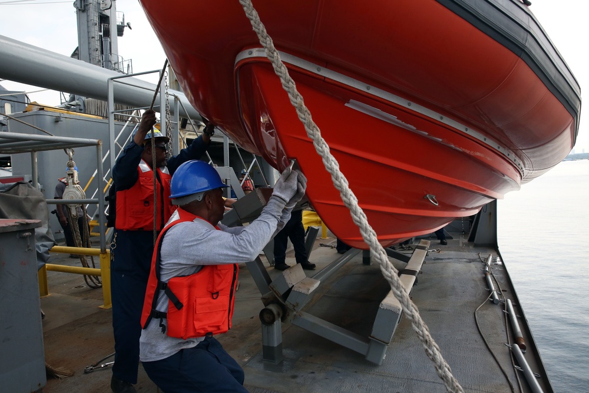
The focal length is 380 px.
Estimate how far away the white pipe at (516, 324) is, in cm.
251.8
